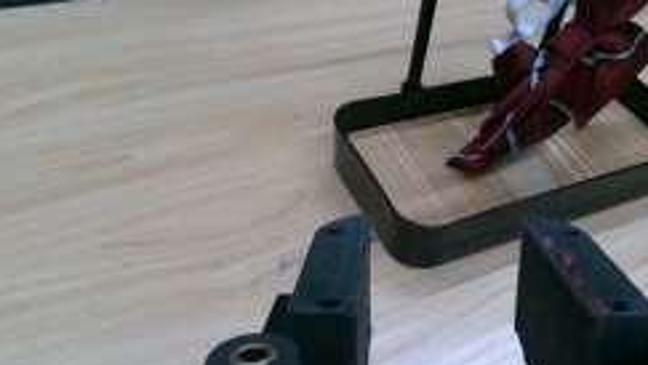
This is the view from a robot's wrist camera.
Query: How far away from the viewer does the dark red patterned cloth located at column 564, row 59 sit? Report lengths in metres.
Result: 0.262
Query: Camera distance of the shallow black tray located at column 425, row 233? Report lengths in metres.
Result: 0.253
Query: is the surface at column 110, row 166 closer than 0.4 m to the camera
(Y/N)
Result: Y.
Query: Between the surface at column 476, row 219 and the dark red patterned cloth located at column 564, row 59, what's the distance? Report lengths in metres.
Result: 0.085
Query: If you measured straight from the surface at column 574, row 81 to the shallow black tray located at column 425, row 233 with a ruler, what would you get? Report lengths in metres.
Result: 0.113
